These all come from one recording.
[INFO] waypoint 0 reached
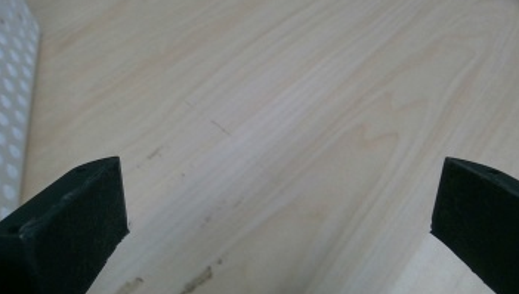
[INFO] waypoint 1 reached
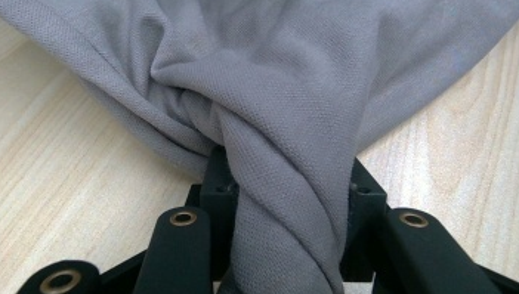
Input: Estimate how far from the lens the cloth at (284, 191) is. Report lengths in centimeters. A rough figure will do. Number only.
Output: 7
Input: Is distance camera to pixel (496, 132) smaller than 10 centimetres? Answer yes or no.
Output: No.
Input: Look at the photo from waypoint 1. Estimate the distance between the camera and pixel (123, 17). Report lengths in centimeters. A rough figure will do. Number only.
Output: 13
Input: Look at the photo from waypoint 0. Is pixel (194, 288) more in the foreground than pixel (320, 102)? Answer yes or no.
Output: Yes.
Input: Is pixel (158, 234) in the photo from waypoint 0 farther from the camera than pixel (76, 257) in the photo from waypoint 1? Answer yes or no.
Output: Yes.
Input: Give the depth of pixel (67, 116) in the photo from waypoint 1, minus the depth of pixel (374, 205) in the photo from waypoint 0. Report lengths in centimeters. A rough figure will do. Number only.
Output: -7
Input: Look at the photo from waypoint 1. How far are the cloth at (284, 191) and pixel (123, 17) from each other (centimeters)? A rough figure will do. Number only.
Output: 11
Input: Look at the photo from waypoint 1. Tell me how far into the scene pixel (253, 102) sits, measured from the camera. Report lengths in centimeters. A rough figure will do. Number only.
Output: 7
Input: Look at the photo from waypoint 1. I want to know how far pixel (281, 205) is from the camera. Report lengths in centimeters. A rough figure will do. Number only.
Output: 7
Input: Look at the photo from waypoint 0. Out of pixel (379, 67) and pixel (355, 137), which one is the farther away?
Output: pixel (379, 67)
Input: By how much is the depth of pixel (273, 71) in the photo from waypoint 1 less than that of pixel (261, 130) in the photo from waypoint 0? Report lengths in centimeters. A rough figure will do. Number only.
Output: 14
